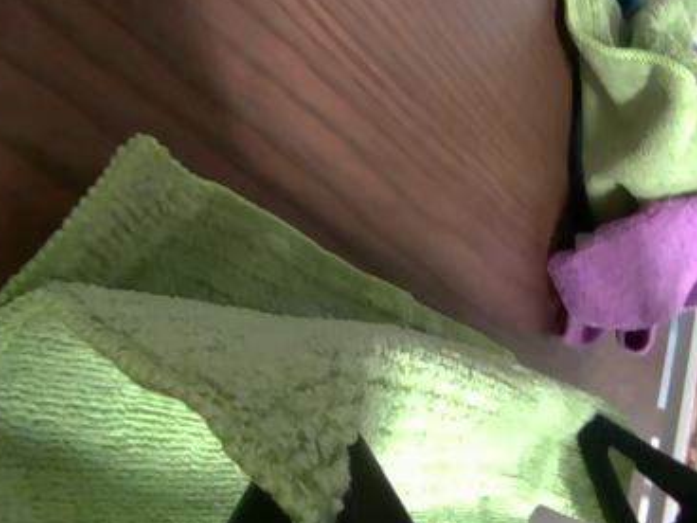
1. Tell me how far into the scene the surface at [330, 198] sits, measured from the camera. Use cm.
20.3
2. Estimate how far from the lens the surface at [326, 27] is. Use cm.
19.0
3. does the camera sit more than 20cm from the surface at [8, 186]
no
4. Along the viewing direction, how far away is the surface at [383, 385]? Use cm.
16.4
